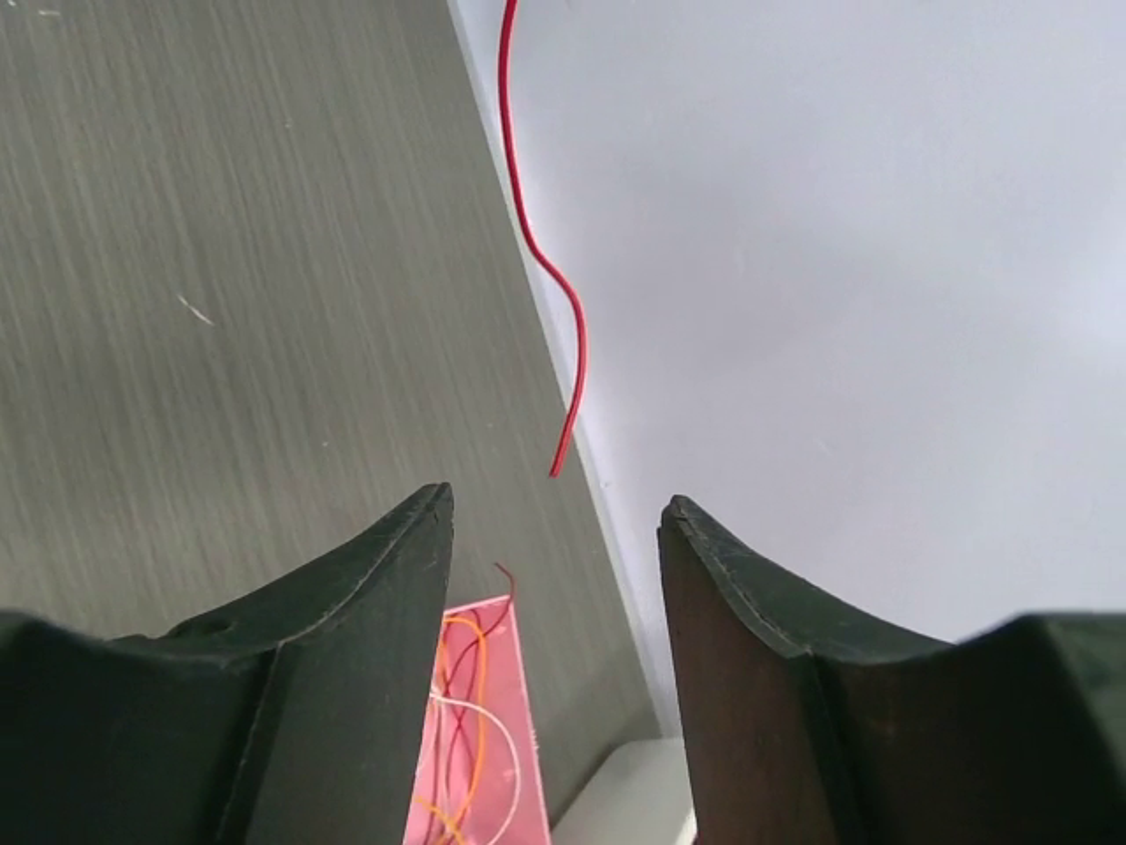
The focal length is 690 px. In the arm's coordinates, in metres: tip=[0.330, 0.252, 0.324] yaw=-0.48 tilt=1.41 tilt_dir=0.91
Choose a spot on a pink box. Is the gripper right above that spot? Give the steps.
Pink box: pixel (502, 696)
Spot straight below the gripper: (86, 641)
Gap right in the image ≈ 0.230 m
Gap up in the image ≈ -0.012 m
Image right, in the arm's axes = (cos(yaw), sin(yaw)) = (cos(-0.48), sin(-0.48)) = (0.887, -0.462)
Image up, in the arm's axes = (-sin(yaw), cos(yaw)) = (0.462, 0.887)
Move = gap right · image right + gap up · image up = 0.230 · (0.887, -0.462) + (-0.012) · (0.462, 0.887) = (0.198, -0.117) m
Goal = tip + move = (0.330, 0.252) + (0.198, -0.117) = (0.528, 0.135) m
Length of the move = √(0.198² + (-0.117)²) = 0.230 m
Lined up (within 0.02 m)? 0.230 ≥ 0.02, so no
